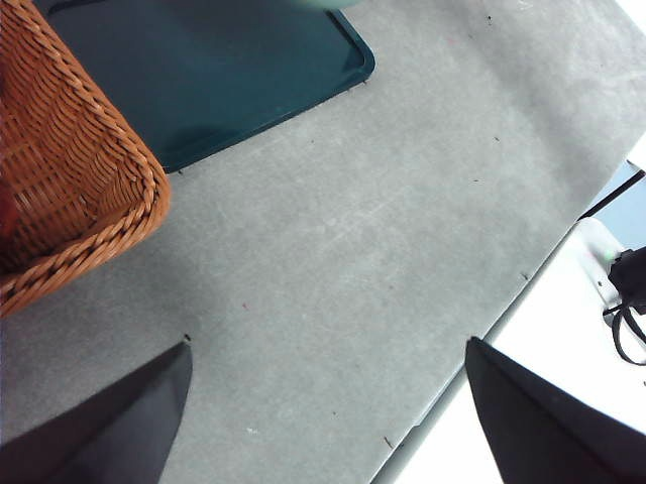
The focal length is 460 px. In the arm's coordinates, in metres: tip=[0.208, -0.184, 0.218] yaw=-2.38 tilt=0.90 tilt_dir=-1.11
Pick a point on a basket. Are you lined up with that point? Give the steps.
Basket: at (91, 189)
Going straight down, the gripper lands at: (220, 430)
Offset right in the image ≈ -0.100 m
Offset up in the image ≈ 0.136 m
Image right, in the arm's axes = (cos(yaw), sin(yaw)) = (cos(-2.38), sin(-2.38)) = (-0.724, -0.690)
Image up, in the arm's axes = (-sin(yaw), cos(yaw)) = (0.690, -0.724)
Move = offset right × image right + offset up × image up = -0.100 × (-0.724, -0.690) + 0.136 × (0.690, -0.724) = (0.166, -0.029) m
Target = tip + move = (0.208, -0.184) + (0.166, -0.029) = (0.374, -0.213) m
Distance to move = √(0.166² + (-0.029)²) = 0.169 m
Lined up (within 0.02 m)? 0.169 ≥ 0.02, so no
